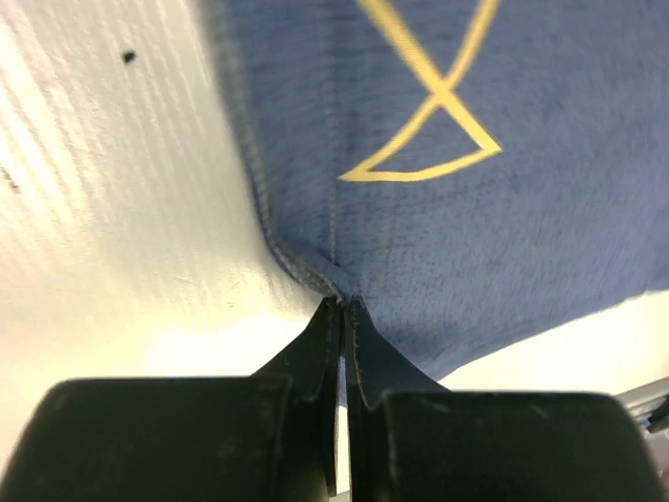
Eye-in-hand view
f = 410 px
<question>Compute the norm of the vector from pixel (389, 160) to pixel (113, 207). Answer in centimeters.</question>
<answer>I'd say 7.1 centimeters.</answer>
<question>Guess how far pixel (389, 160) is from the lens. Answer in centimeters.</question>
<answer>It's roughly 11.4 centimeters from the lens.</answer>
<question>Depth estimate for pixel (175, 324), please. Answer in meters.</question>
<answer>Close to 0.124 meters.</answer>
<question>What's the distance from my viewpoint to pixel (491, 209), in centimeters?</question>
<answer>Estimated at 14.0 centimeters.</answer>
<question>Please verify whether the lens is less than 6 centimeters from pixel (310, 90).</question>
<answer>Nope.</answer>
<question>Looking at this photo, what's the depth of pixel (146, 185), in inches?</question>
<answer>Pixel (146, 185) sits about 3.6 inches away.</answer>
